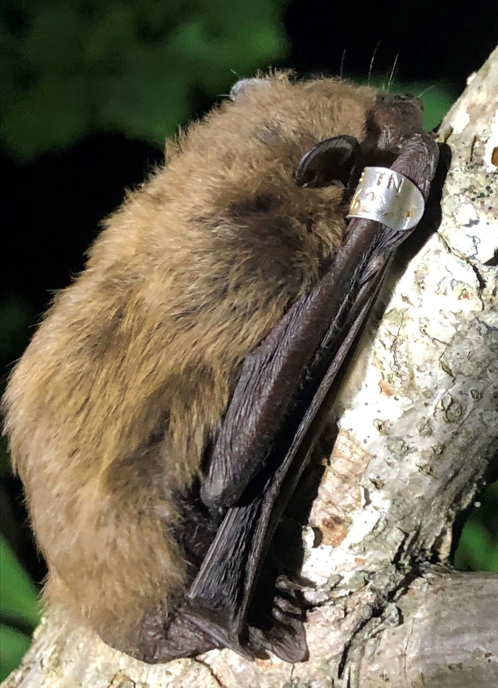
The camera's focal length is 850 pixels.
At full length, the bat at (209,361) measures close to 5.1 cm.
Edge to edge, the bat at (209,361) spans 2.4 cm.
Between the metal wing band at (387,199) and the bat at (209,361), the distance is 1.9 cm.
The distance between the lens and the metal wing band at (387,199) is 6.8 cm.
